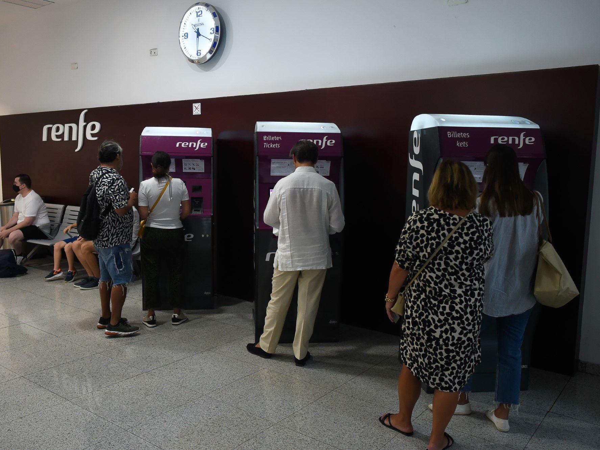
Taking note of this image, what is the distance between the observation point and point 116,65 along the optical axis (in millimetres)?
6196

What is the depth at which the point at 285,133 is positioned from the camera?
3704 millimetres

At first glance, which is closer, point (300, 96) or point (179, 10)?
point (300, 96)

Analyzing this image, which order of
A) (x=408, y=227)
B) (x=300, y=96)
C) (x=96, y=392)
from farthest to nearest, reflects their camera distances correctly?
(x=300, y=96), (x=96, y=392), (x=408, y=227)

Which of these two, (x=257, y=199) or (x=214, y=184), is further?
(x=214, y=184)

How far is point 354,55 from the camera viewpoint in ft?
13.8

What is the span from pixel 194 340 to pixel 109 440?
1453mm

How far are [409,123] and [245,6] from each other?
7.32 ft

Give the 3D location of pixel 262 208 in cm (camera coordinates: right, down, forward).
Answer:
(-29, -13, 378)

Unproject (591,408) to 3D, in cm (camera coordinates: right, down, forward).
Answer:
(170, 107, 289)

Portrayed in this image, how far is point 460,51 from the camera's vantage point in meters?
3.68

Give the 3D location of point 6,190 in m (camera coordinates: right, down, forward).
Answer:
(-4.77, -0.56, 7.81)

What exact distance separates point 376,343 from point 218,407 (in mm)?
1552

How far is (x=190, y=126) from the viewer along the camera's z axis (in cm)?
528

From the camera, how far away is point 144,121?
18.6ft

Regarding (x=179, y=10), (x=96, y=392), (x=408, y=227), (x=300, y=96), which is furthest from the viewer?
(x=179, y=10)

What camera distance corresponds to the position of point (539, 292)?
253 centimetres

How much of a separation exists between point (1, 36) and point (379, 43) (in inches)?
267

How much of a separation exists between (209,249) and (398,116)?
2077 mm

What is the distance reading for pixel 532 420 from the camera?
2.74 m

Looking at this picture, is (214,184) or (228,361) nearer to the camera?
(228,361)

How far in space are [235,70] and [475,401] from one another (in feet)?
12.4

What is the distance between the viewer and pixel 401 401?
99.1 inches
